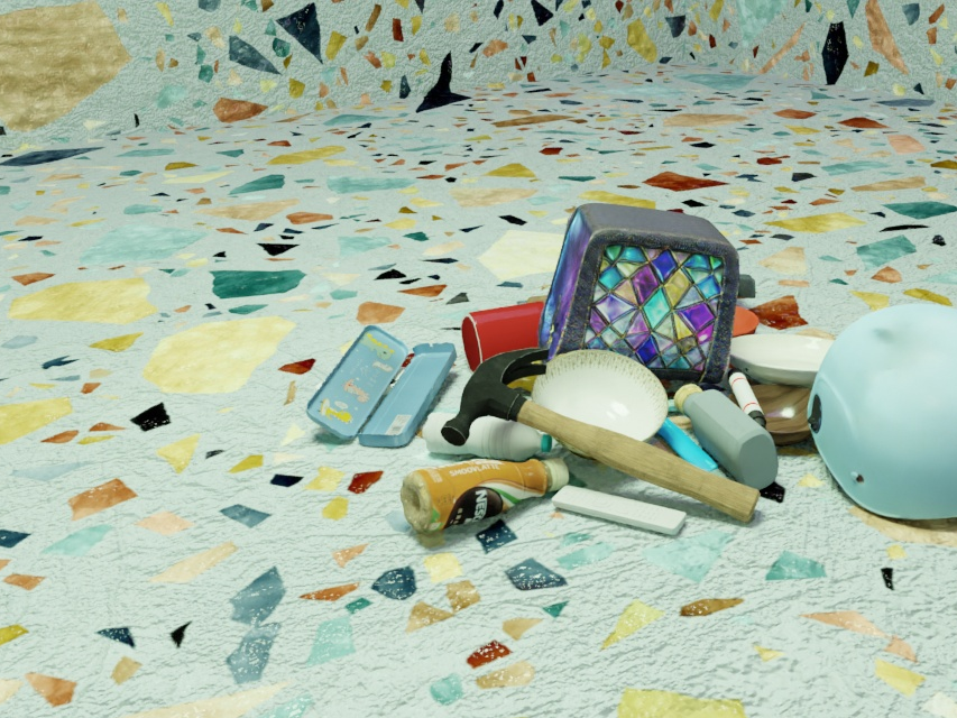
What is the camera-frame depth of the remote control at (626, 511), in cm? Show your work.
Edges: (554, 494), (683, 525)
Real size across the line of sight: about 12.8 cm
Size in the image = sqrt((683 - 554)^2 + (525 - 494)^2) = 133 px
Focal length: about 1030 px
Distance from the camera = focal length * real size / size in the image = 1030 * 12.8 / 133 = 99.1 cm
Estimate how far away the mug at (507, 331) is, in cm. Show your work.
Edges: (462, 340), (539, 326)
Real size across the line of sight: about 10.0 cm
Size in the image = sqrt((539 - 462)^2 + (340 - 326)^2) = 78 px
Distance from the camera = focal length * real size / size in the image = 1030 * 10.0 / 78 = 132.1 cm
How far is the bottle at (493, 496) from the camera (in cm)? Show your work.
Edges: (402, 505), (568, 471)
Real size across the line of sight: about 16.4 cm
Size in the image = sqrt((568 - 402)^2 + (505 - 471)^2) = 169 px
Distance from the camera = focal length * real size / size in the image = 1030 * 16.4 / 169 = 100.0 cm
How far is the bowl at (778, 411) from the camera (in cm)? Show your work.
Edges: (780, 384), (780, 445)
Real size across the line of sight: about 6.8 cm
Size in the image = 445 - 384 = 61 px
Distance from the camera = focal length * real size / size in the image = 1030 * 6.8 / 61 = 114.8 cm
